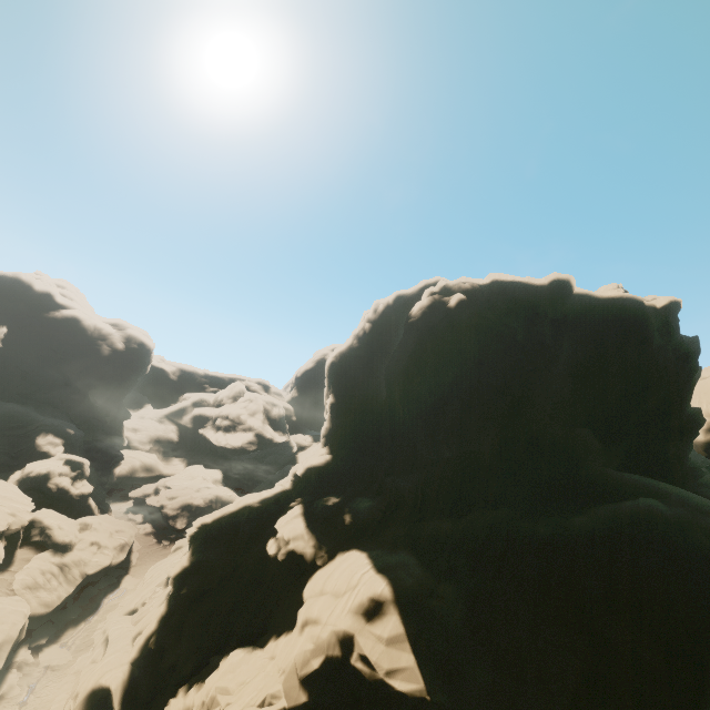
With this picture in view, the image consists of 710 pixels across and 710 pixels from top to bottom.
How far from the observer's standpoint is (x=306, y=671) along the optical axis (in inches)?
792

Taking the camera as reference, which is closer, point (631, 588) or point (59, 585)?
point (631, 588)

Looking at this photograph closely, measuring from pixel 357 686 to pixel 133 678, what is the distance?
21.5m

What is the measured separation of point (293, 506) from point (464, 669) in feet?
56.1

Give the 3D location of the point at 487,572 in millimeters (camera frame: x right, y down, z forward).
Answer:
(9021, 14833, 24156)

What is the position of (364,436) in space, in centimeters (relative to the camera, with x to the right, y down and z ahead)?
(91, 787, 3425)

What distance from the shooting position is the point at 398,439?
112ft

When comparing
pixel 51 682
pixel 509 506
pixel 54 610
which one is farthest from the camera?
pixel 54 610

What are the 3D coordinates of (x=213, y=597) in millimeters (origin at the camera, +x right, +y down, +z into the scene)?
(-11131, 19076, 27938)

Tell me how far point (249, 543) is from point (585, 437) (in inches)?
1152

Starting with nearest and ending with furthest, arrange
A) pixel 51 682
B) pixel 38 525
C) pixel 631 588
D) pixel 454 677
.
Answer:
pixel 454 677 < pixel 631 588 < pixel 51 682 < pixel 38 525

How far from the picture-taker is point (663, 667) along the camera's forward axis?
63.6 feet

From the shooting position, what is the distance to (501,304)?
31625 millimetres

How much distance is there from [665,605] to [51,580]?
5383cm

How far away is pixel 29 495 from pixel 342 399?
45.3 metres

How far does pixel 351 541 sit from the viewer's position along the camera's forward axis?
2831cm

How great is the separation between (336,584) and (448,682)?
8121 mm

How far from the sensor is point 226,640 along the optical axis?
86.4 ft

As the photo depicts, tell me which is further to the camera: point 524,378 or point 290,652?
point 524,378

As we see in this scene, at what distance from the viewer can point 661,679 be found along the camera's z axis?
62.6 ft

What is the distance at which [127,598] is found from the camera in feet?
139

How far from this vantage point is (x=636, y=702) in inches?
734

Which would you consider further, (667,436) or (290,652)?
(667,436)
